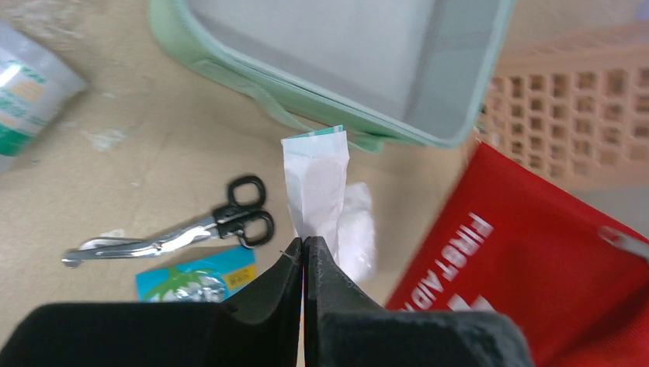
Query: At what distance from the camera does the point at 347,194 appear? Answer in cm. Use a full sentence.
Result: Along the camera's viewing axis, the point at 347,194 is 33.2 centimeters out.
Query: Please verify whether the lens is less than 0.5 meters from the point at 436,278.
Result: yes
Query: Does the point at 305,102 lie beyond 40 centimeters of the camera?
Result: no
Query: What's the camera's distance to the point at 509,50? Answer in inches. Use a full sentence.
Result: Relative to the camera, the point at 509,50 sits at a depth of 17.1 inches.
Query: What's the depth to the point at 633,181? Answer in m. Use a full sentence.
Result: The distance from the camera to the point at 633,181 is 0.284 meters.
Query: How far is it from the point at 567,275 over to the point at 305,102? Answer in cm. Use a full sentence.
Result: The real-world distance between the point at 567,275 and the point at 305,102 is approximately 17.8 centimeters.
